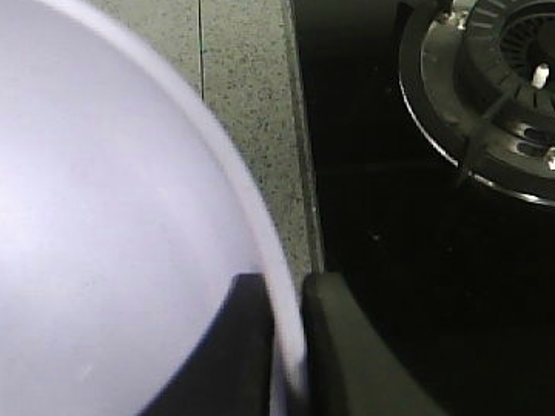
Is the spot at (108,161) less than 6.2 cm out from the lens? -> Nope.
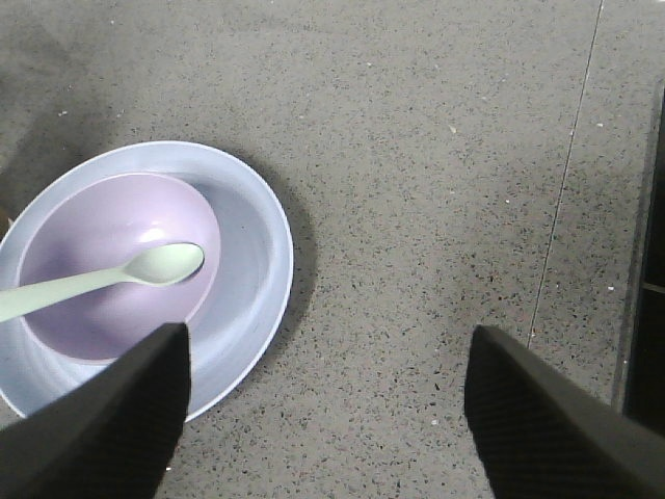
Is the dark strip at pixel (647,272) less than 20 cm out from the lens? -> Nope.
